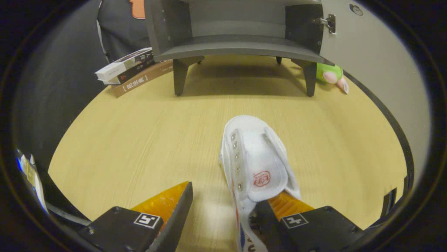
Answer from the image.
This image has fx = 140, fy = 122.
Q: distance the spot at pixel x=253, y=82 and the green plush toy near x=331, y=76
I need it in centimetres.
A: roughly 26.4 cm
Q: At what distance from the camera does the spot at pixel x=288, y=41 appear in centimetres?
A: Roughly 35.4 cm.
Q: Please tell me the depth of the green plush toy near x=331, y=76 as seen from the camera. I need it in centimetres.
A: I'd say 32.6 cm.
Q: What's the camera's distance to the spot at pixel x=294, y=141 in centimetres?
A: I'd say 21.7 cm.
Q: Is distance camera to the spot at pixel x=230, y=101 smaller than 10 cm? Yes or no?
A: No
